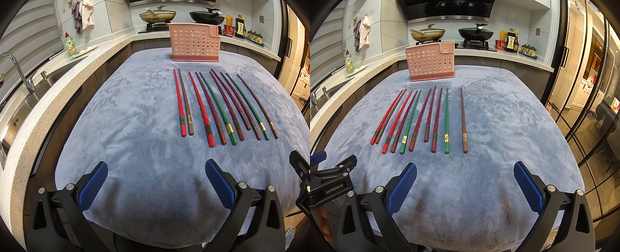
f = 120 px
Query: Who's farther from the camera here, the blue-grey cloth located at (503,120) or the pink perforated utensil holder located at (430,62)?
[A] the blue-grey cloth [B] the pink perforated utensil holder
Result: B
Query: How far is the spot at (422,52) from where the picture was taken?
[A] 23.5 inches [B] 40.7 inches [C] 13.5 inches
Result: C
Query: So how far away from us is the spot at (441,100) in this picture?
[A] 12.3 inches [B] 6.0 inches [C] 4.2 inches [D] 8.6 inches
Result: A
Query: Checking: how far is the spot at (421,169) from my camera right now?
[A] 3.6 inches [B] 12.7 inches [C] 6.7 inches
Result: C
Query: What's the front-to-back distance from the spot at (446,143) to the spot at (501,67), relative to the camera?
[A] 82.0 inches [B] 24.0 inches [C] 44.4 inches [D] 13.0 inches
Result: B
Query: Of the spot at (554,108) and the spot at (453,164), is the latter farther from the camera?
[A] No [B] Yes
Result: A
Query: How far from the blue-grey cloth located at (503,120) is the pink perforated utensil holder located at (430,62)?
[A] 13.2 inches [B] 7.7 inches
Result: A
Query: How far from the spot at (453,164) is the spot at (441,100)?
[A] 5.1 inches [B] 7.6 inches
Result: B
